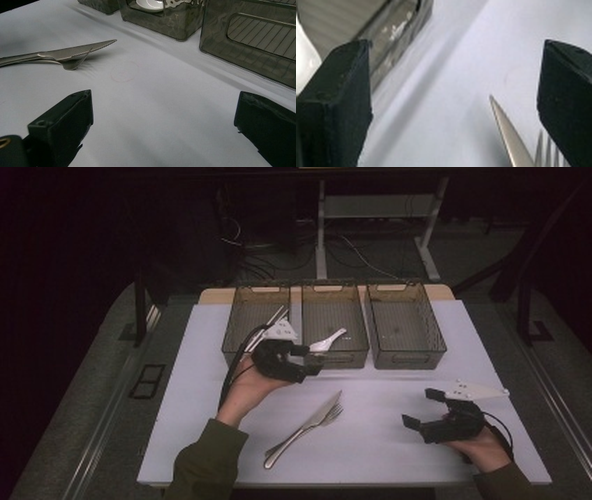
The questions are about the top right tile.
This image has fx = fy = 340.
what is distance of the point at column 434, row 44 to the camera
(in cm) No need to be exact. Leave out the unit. 27
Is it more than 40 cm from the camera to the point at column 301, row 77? Nope.
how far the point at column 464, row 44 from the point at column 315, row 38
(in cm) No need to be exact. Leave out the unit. 11
